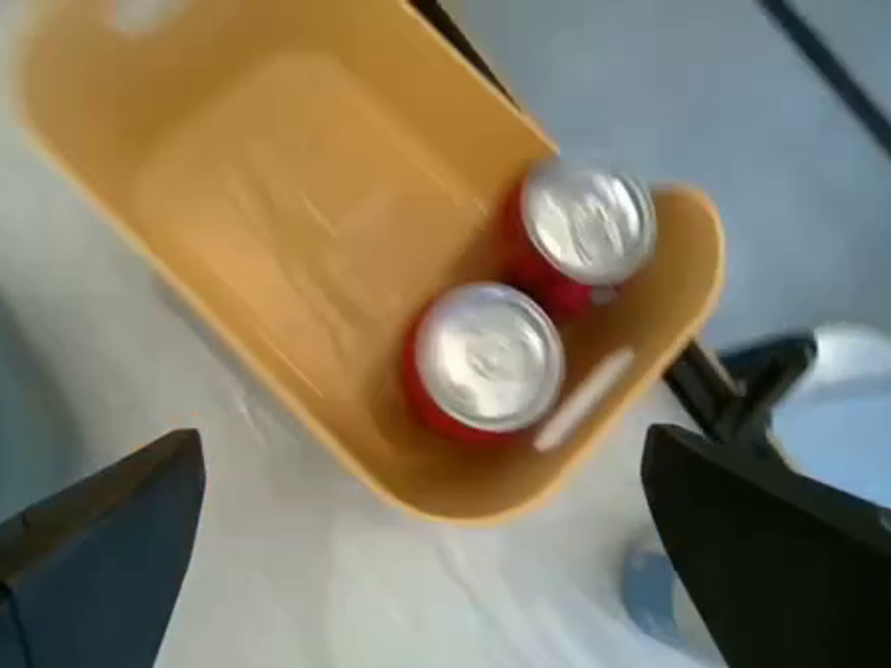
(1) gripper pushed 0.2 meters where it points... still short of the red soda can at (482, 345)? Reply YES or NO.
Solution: NO
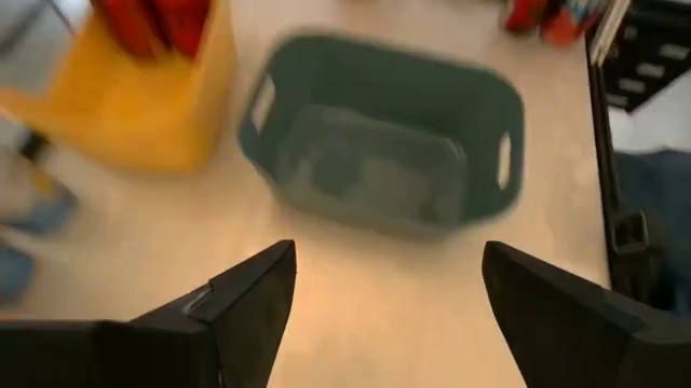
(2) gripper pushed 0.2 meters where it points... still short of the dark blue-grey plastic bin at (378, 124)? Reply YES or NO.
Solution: YES
